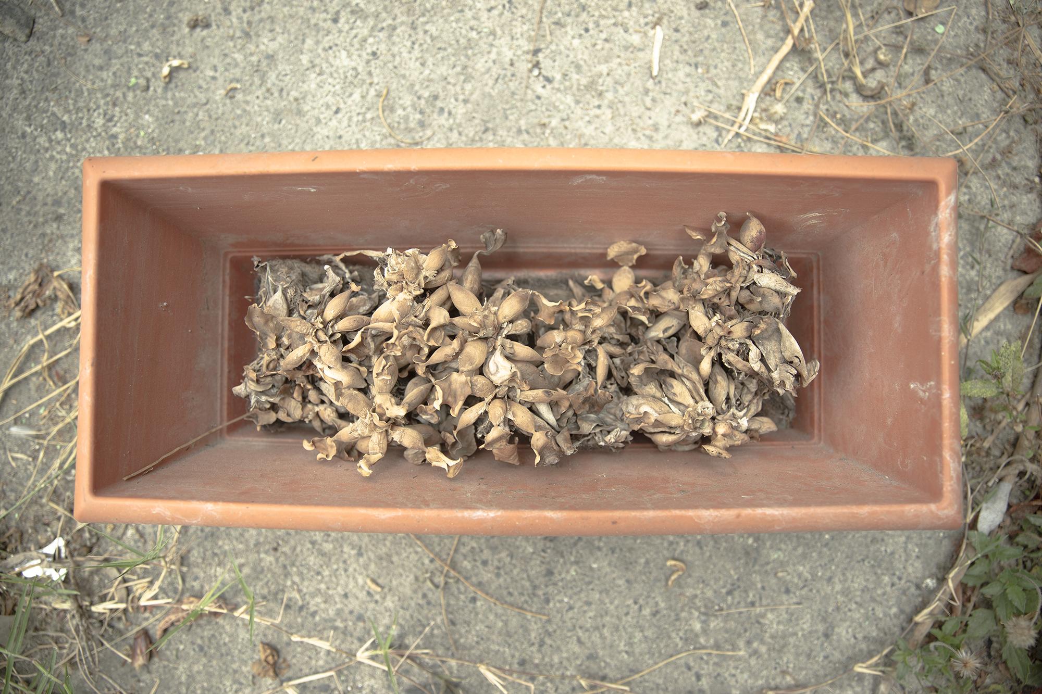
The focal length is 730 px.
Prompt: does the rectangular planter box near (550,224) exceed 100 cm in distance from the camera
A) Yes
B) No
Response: B

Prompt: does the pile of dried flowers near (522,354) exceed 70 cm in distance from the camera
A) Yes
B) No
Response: B

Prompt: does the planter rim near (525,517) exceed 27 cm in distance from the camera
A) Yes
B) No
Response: A

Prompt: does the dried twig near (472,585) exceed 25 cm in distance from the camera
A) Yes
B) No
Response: A

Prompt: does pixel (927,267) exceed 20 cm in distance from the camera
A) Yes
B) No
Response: A

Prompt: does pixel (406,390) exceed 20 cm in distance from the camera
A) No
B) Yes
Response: B

